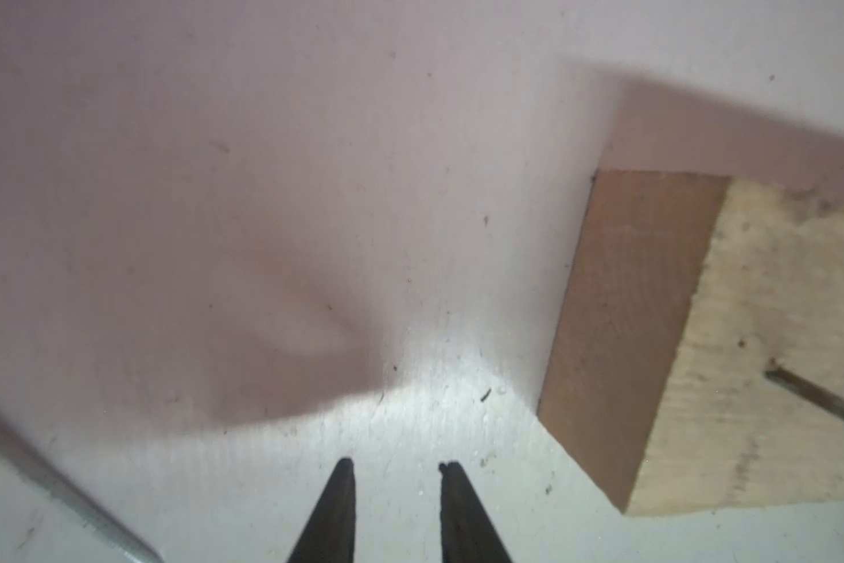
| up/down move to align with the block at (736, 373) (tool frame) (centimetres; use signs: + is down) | -2.3 |
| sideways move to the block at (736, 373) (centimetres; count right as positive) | 8.3 |
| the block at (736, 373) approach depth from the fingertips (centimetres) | 1.0 |
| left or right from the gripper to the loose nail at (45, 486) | left |
